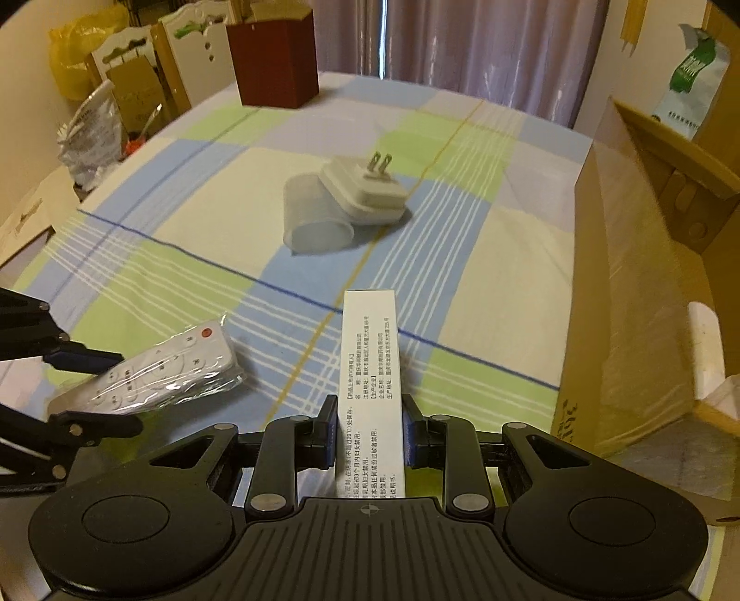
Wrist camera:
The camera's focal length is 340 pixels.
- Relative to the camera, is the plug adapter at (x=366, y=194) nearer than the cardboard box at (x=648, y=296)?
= no
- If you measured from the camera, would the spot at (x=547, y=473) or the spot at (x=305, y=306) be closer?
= spot at (x=547, y=473)
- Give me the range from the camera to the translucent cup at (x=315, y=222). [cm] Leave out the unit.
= 25.1
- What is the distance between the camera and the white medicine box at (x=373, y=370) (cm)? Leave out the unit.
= 13.8
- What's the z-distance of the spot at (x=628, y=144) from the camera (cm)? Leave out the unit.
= 16.7
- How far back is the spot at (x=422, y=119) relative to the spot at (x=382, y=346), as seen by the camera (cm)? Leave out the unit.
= 25.9
